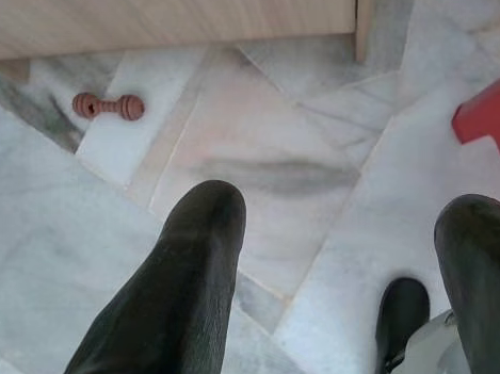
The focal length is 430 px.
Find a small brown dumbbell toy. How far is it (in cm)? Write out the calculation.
Location: (109, 106)
Endpoints: (72, 106), (144, 108)
Apparent size = √((144 - 72)² + (108 - 106)²) = 72 px
Physical size ≈ 11.5 cm
Depth = focal length × physical size / apparent size = 430 × 11.5 / 72 = 68.7 cm
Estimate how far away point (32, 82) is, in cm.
71.8
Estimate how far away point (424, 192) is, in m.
0.640
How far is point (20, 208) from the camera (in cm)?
70.1
